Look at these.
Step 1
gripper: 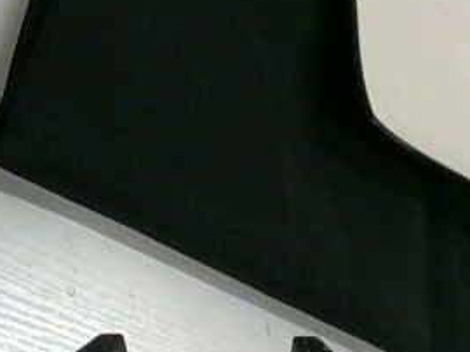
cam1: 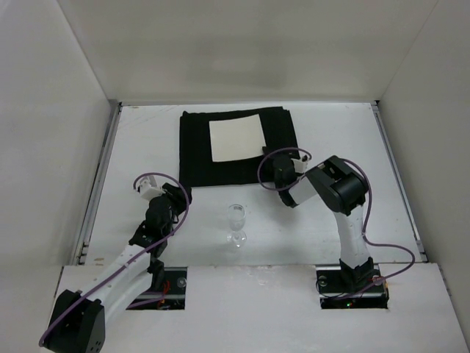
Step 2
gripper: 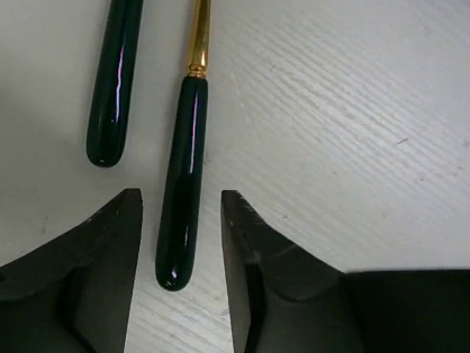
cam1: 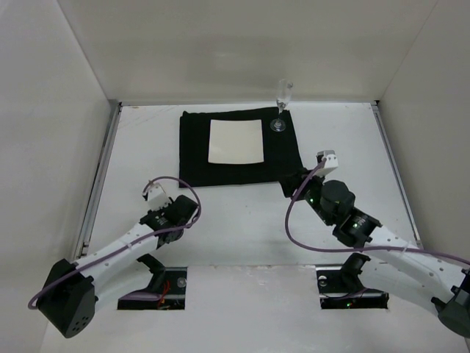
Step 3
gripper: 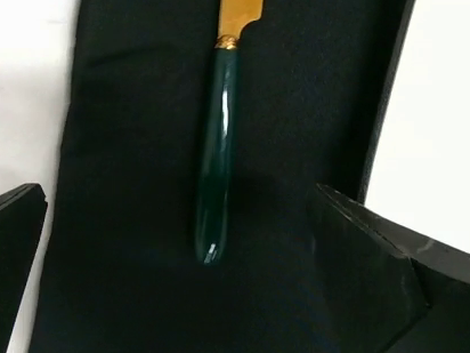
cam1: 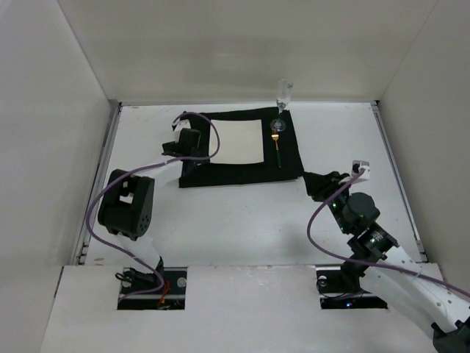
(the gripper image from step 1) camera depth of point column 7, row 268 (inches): 8.0
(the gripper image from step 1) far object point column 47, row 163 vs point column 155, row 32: point column 155, row 32
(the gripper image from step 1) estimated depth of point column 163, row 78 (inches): 9.6
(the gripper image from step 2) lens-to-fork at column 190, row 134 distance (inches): 6.4
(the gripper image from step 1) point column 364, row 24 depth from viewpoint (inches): 13.0
